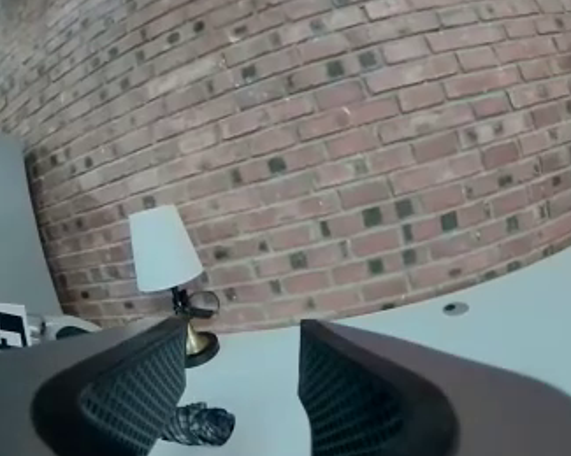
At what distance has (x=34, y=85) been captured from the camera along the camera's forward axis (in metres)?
0.604

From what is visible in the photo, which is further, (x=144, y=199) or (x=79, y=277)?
(x=79, y=277)

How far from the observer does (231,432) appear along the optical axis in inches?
14.39

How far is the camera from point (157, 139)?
24.01 inches

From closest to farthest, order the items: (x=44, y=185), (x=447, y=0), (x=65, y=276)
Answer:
(x=447, y=0), (x=44, y=185), (x=65, y=276)

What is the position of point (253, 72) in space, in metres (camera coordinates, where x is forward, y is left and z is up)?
(0.554, 0.067, 0.362)

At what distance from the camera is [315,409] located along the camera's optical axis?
10.2 centimetres

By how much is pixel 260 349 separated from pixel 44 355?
0.594 metres

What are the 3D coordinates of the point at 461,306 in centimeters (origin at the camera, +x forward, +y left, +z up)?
(54.6, -38.6, -17.7)

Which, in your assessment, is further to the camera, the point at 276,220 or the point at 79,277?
the point at 79,277

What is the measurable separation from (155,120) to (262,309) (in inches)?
22.26

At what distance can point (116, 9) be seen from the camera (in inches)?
20.91

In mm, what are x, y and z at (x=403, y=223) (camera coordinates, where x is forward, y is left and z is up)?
(599, -269, 6)

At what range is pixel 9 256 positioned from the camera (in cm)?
53.0

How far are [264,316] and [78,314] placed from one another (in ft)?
2.228

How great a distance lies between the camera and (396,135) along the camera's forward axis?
0.560 meters

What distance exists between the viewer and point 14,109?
63.2 cm

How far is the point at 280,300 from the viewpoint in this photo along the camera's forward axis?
665 millimetres

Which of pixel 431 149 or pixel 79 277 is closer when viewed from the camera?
pixel 431 149

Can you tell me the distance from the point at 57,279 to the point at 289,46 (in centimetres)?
105.8

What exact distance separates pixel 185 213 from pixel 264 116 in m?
0.311

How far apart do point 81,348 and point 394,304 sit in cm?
67.2

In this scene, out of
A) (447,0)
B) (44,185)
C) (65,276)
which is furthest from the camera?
(65,276)
